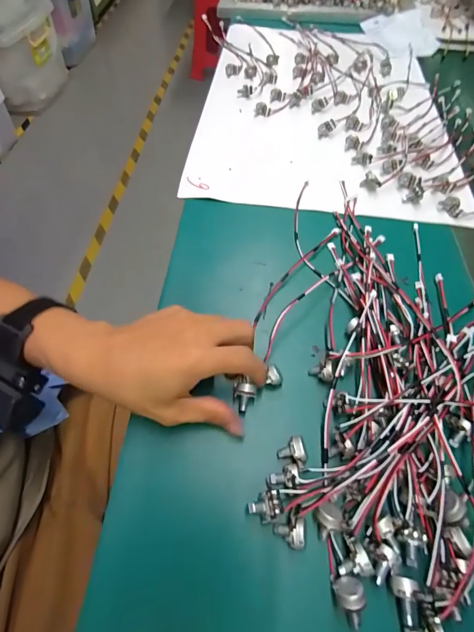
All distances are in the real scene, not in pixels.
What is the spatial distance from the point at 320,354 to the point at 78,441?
0.308 metres

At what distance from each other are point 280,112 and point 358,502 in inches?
19.05

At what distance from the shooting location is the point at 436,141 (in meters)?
0.429

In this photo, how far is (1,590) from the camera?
38.5 cm

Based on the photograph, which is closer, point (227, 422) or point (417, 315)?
point (227, 422)

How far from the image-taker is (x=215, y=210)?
39.2 cm

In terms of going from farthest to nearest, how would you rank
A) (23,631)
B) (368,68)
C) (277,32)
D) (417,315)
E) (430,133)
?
1. (277,32)
2. (368,68)
3. (430,133)
4. (23,631)
5. (417,315)

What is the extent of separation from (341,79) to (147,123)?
136.0cm

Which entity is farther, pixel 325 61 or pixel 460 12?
pixel 460 12

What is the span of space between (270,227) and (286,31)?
508mm

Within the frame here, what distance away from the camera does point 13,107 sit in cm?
142.6

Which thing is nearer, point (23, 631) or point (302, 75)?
point (23, 631)

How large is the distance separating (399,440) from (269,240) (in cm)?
22.7

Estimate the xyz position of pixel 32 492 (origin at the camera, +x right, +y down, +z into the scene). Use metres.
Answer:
(-0.206, 0.164, 0.383)

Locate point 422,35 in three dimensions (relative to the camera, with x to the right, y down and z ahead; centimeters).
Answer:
(34.6, -52.6, 55.0)

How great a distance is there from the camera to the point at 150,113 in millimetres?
1561

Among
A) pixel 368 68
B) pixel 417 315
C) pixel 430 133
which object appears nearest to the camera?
pixel 417 315

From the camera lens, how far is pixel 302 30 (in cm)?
58.9

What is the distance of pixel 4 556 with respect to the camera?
14.23 inches

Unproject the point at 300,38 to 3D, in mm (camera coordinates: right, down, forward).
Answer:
(122, -539, 560)

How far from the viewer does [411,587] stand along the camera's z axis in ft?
0.813

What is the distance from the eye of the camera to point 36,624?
385 mm

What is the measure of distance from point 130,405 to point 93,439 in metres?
0.224
